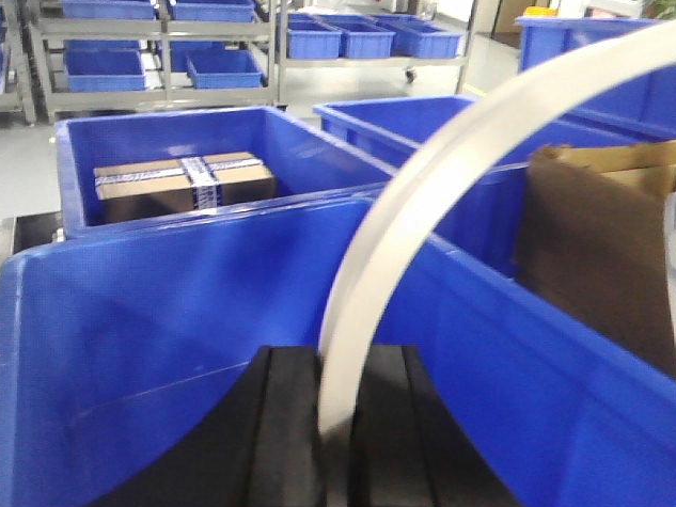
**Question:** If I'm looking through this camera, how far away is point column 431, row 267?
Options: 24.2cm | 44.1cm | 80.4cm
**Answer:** 44.1cm

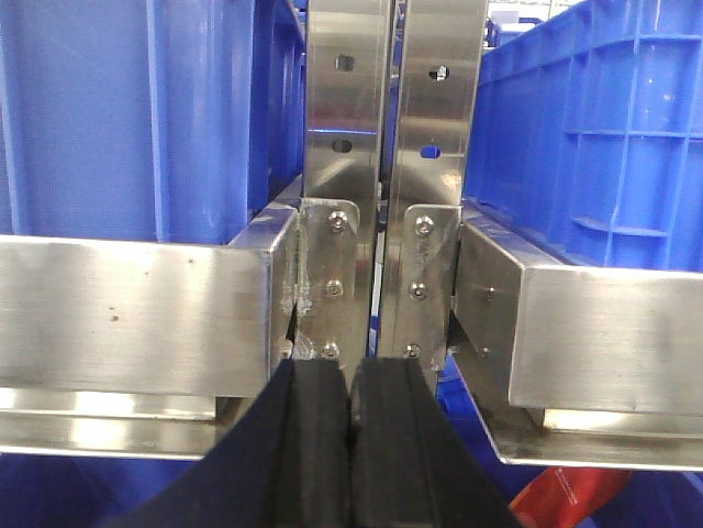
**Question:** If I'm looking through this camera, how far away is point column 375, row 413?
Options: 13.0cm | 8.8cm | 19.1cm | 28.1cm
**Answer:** 8.8cm

